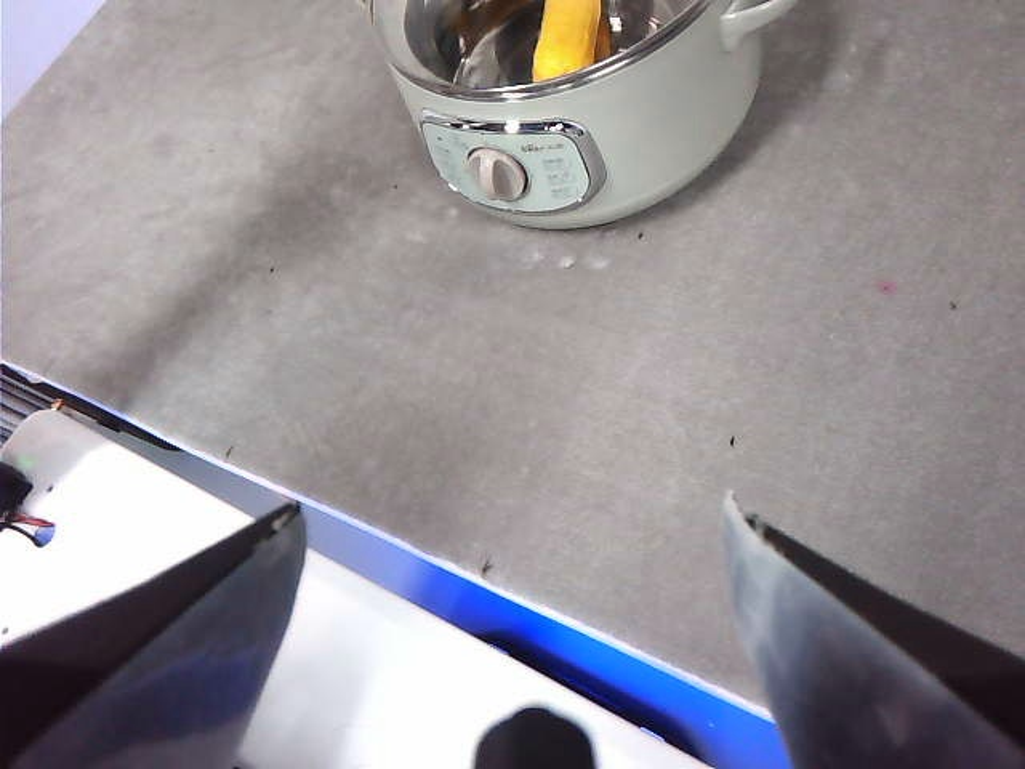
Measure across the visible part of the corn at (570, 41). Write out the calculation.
Real span ≈ 4.5 cm
Edge pixels: (537, 41), (598, 41)
Span in the image = 598 - 537 = 61 px
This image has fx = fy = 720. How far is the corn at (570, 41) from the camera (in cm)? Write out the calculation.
Distance from the camera = focal length * real span / span in the image = 720 * 4.5 / 61 = 53.1 cm
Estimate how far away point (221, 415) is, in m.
0.533
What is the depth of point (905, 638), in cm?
8.7
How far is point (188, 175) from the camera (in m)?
0.671
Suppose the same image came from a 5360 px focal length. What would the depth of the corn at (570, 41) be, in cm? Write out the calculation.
Distance from the camera = focal length * real span / span in the image = 5360 * 4.5 / 61 = 395.4 cm
